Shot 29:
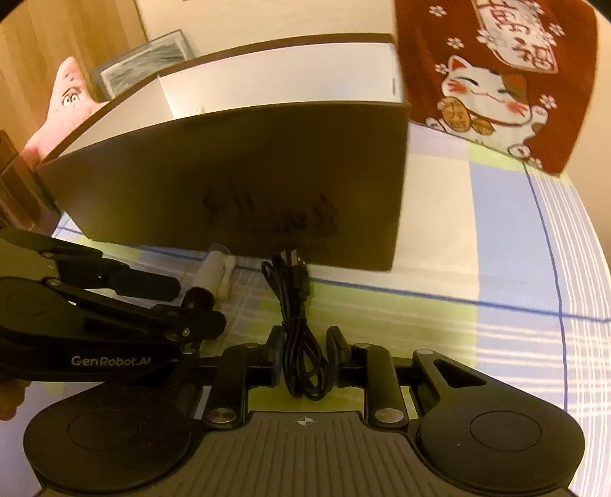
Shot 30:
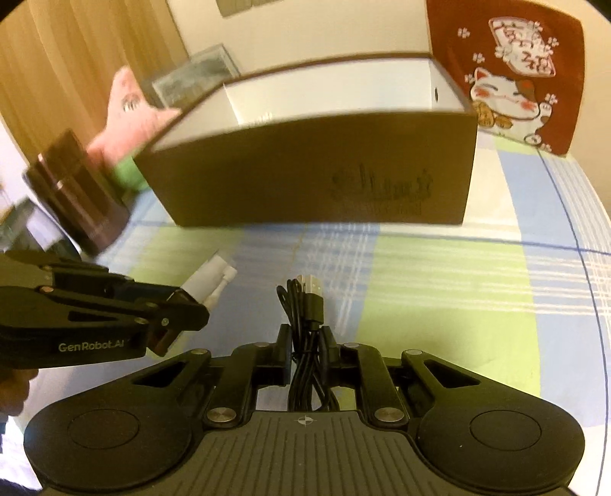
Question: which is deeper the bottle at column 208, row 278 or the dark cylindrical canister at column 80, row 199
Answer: dark cylindrical canister

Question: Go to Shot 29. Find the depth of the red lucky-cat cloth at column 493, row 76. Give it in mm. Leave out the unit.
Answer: 203

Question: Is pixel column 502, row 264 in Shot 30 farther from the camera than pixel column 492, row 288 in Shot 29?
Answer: yes

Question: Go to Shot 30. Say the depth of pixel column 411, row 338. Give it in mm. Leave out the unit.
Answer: 197

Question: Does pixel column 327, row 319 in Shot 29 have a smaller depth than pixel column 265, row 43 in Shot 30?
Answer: yes

